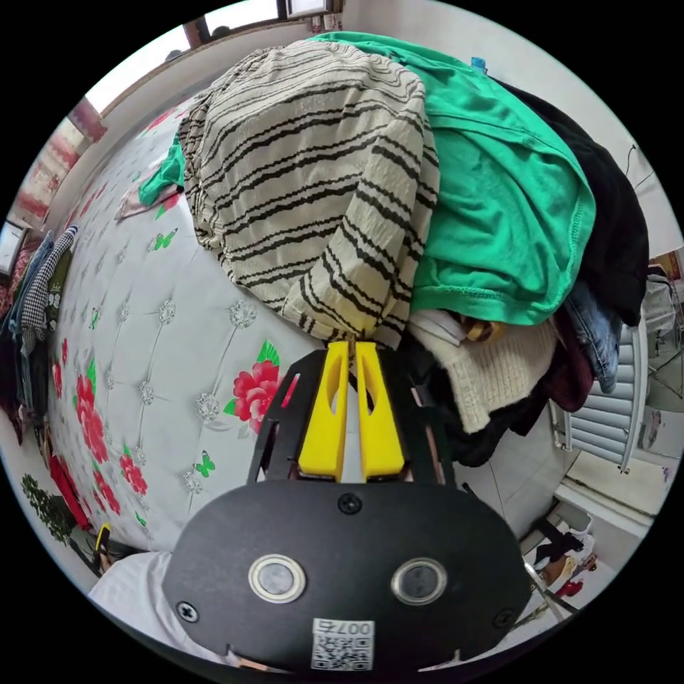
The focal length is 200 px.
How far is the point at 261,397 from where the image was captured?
0.737 feet
